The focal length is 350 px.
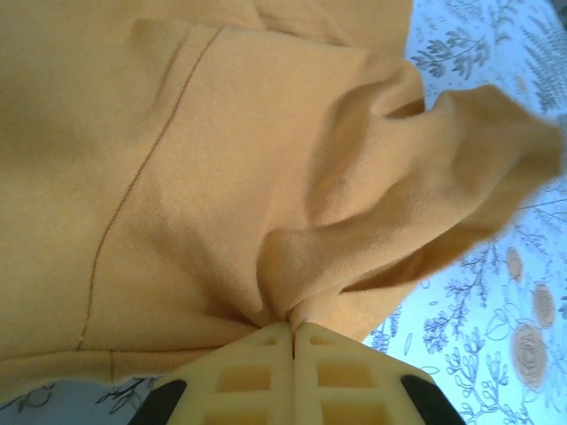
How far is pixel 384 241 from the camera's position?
10.1cm

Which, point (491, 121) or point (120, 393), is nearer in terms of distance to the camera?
point (120, 393)

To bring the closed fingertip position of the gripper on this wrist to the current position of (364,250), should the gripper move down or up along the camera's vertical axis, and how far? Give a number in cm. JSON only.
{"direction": "up", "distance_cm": 2.4}

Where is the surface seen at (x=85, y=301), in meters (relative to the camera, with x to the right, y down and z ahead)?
(-0.052, 0.023, 0.088)

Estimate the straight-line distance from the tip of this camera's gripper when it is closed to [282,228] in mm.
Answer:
32

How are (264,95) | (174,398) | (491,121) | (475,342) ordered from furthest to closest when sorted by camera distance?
1. (475,342)
2. (491,121)
3. (264,95)
4. (174,398)

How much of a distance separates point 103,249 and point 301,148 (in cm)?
6.4

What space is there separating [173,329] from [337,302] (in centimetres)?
5.3

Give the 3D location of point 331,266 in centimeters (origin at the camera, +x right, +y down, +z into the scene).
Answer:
(1.3, 1.5, 9.6)

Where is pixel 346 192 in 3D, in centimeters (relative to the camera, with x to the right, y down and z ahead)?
(1.8, -0.6, 10.6)

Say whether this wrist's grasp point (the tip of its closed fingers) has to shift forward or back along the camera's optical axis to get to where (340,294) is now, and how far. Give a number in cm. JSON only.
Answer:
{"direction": "forward", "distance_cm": 2.4}

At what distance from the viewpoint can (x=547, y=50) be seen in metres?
0.340

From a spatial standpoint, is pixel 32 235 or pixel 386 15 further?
pixel 386 15

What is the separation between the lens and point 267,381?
71 millimetres

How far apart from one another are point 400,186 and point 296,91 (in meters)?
0.046

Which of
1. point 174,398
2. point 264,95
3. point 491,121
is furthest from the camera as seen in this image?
point 491,121

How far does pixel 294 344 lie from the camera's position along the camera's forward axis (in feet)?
0.255

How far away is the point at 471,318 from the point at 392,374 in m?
0.153

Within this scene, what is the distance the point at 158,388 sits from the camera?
0.202 feet

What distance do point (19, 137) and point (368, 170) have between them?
0.309ft

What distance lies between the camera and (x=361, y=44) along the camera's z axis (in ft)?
0.463

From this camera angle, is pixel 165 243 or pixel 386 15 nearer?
pixel 165 243

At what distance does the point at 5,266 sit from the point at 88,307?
0.82 inches

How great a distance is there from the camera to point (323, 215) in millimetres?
106

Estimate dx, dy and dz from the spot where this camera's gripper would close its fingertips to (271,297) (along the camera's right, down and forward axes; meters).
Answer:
(-0.006, -0.010, 0.005)

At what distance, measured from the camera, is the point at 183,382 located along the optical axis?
0.064 meters

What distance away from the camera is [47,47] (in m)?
0.088
